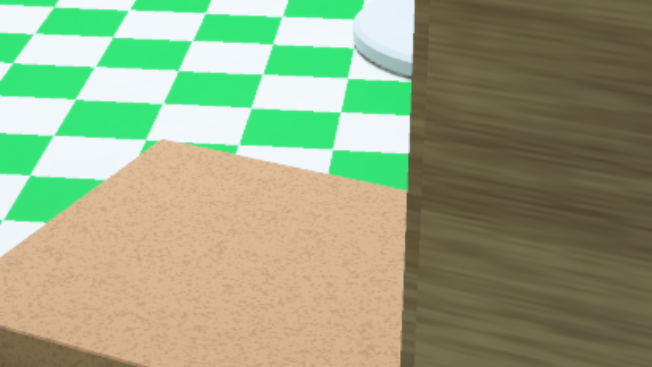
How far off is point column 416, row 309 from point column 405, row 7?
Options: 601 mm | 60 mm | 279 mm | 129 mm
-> 601 mm
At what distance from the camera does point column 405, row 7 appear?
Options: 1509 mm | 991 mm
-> 991 mm
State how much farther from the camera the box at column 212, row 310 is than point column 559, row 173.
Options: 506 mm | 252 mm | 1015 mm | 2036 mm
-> 252 mm
